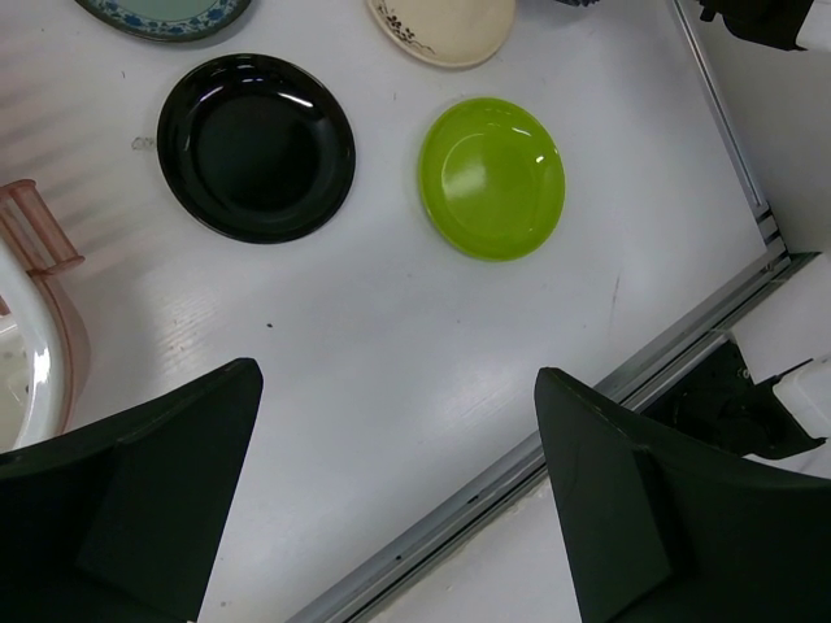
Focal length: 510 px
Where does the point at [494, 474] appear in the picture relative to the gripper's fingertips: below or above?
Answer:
Below
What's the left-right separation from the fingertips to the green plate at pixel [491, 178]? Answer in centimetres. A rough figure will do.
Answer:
Right 7 centimetres
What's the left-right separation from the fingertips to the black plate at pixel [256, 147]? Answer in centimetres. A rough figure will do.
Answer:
Left 12 centimetres
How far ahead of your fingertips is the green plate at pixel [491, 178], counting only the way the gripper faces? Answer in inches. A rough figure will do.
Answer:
13 inches
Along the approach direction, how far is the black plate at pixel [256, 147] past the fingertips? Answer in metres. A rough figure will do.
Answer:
0.28 metres
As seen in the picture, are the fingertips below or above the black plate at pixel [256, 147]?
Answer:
Below
